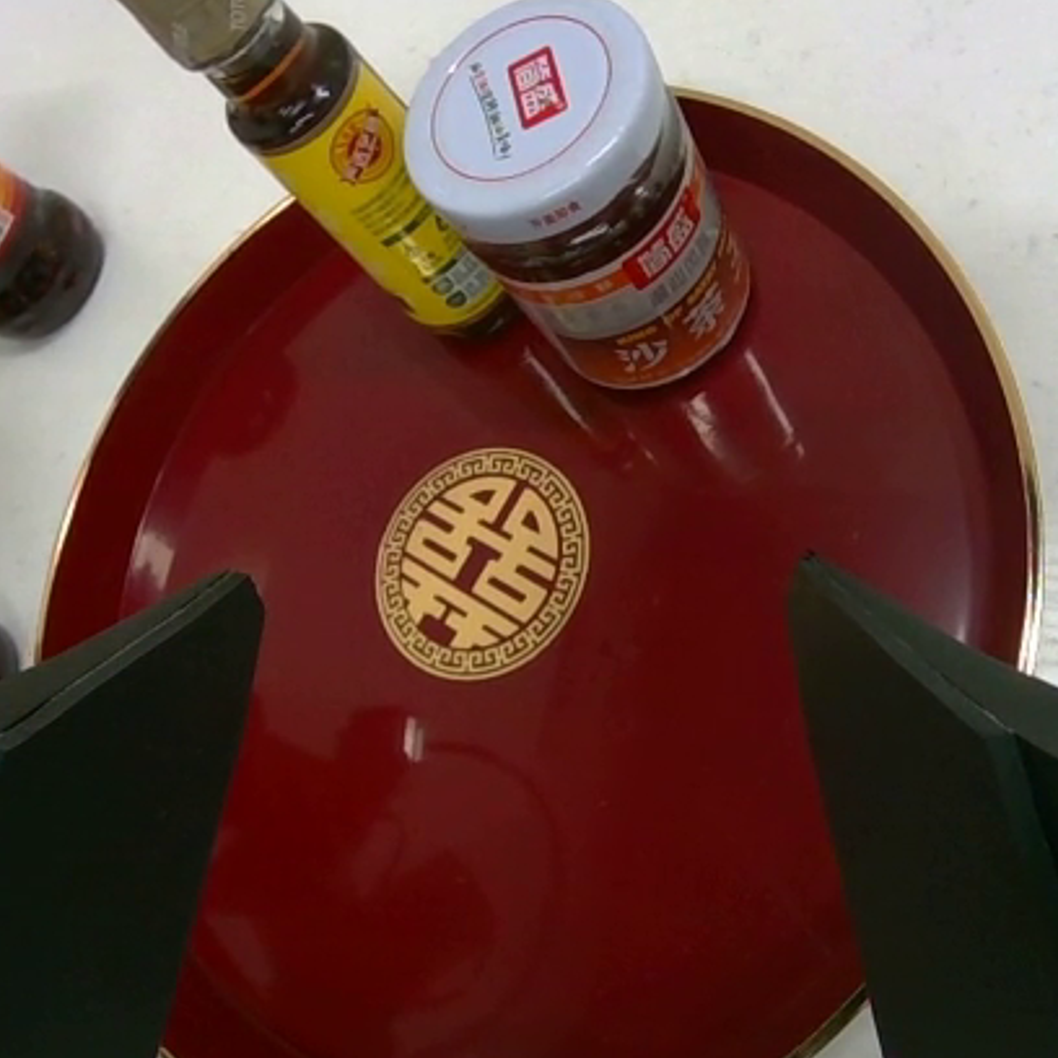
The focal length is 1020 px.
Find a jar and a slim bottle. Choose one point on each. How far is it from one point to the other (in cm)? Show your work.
Jar: pixel (545, 130), depth ≈ 22.1 cm
Slim bottle: pixel (309, 110), depth ≈ 24.2 cm
Difference across the image ≈ 5.8 cm
Depth difference = 24.2 − 22.1 = 2.1 cm
Distance = √(difference across the image² + depth difference²) = √(5.8² + 2.1²) = 6.2 cm
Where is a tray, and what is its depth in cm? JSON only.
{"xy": [525, 838], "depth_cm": 26.8}
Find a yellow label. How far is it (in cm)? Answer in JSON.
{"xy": [346, 175], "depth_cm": 25.7}
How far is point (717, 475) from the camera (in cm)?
28.2
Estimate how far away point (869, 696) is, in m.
0.11
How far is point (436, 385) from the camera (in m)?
0.33
